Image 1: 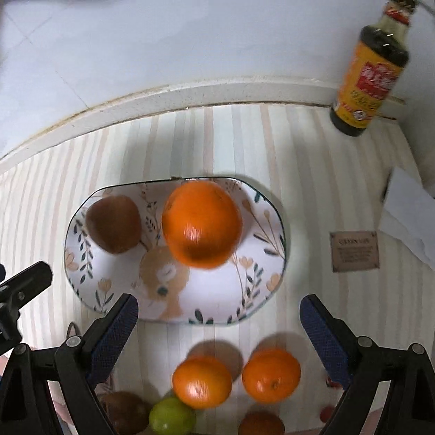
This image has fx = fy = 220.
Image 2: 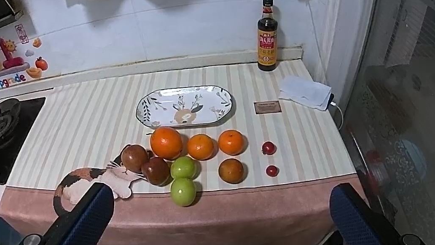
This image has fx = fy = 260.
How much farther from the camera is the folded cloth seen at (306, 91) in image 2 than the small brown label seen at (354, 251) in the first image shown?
0.521 metres

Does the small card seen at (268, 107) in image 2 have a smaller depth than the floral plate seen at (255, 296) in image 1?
no

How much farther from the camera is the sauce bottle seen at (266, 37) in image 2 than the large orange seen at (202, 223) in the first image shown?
0.602 metres

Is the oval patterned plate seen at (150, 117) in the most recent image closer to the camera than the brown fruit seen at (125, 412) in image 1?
no

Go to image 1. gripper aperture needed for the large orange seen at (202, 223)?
0.071 metres

